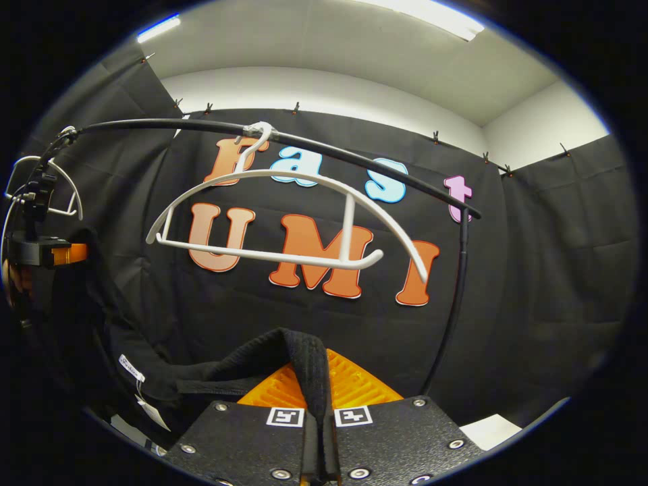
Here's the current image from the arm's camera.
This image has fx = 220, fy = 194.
farther item, the point at (223, 98) vs the rail at pixel (319, 146): point at (223, 98)
distance from the point at (197, 358) to the point at (260, 295) (centimetres): 51
distance between the rail at pixel (319, 146) and the point at (224, 171) (centimetres): 84
the point at (197, 358) z distance from camera (centimetres): 75
larger camera distance the point at (368, 107) or the point at (224, 171): point at (368, 107)
point-to-point distance the point at (352, 352)–the point at (328, 272) (centimetres): 40
depth to the point at (328, 272) (centimetres): 88
the point at (260, 295) depth from viewpoint (centimetres): 84
